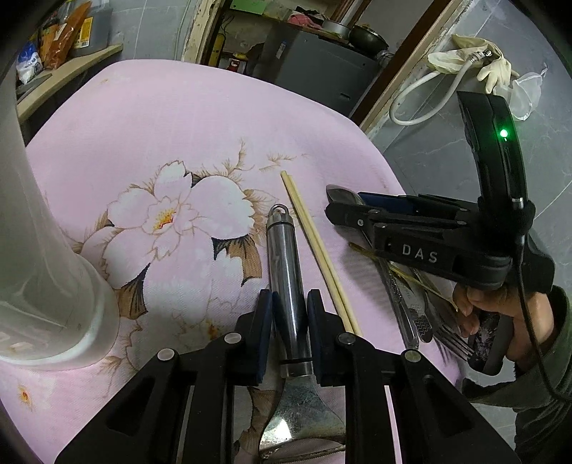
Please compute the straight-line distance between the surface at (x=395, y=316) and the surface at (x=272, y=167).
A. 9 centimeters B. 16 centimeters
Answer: B
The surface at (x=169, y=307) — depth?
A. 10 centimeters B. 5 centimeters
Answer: A
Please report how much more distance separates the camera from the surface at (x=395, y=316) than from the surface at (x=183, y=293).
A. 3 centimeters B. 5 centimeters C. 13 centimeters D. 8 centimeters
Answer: B
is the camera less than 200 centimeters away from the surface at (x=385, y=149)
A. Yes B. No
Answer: A
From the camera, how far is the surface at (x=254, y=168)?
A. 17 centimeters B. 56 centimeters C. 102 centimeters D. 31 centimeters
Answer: A
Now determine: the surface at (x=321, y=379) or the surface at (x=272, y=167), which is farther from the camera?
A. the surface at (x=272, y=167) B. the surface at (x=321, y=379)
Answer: A
